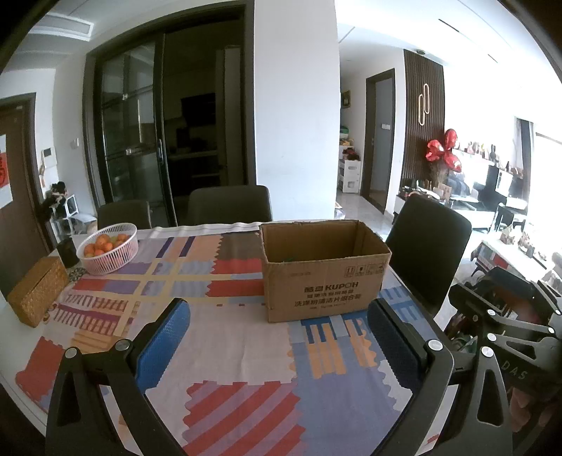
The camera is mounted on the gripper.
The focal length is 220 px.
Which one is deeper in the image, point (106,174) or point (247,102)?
Point (106,174).

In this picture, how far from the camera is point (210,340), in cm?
Around 36.7 centimetres.

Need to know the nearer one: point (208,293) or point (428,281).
Point (208,293).

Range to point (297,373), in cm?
Around 31.0 centimetres.

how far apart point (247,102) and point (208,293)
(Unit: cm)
Around 128.9 centimetres.

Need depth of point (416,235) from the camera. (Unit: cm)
Around 78.4 centimetres.

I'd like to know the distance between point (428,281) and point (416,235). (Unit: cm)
Around 20.0 centimetres.

